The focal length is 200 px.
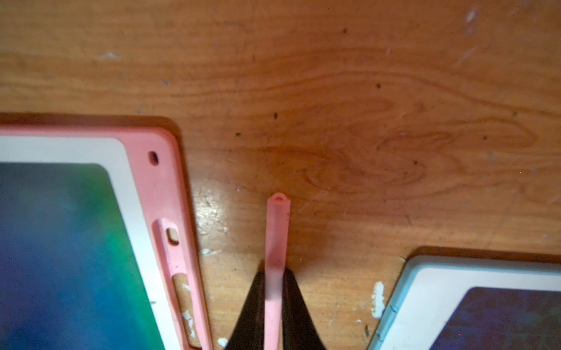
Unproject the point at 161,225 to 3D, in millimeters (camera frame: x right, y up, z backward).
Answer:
(-48, -21, -82)

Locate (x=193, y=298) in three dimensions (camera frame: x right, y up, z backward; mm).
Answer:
(-40, -58, -96)

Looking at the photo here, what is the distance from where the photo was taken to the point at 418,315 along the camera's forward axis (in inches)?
3.87

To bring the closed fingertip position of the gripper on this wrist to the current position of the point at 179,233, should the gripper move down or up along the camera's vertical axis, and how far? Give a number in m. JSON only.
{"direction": "up", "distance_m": 0.027}

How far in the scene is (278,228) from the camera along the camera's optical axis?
8.2cm

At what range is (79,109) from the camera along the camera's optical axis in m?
0.07

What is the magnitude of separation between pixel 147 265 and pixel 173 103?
0.228 ft

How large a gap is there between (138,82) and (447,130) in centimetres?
10.5

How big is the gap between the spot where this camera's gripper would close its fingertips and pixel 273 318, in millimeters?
19

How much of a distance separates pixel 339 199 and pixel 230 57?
2.43 inches

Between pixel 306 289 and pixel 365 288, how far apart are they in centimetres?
2.9

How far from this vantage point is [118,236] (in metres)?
0.08

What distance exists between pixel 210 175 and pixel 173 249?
3.9 cm

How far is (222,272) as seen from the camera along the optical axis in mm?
93

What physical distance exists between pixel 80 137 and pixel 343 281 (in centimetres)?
12.1

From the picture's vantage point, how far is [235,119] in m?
0.07

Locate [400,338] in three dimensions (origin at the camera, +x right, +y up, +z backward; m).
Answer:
(0.067, -0.084, -0.105)

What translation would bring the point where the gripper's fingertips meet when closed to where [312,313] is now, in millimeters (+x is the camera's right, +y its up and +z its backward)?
(19, -20, -9)

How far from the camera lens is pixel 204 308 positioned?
0.10 meters

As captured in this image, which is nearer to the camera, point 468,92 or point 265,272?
point 468,92

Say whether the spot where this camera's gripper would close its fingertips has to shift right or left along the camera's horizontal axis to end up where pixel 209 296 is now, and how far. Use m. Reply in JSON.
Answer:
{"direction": "left", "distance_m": 0.034}

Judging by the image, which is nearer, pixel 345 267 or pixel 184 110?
pixel 184 110

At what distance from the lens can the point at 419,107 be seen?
0.07 metres

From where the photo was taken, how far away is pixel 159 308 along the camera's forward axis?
0.326 feet

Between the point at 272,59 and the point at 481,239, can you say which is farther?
the point at 481,239
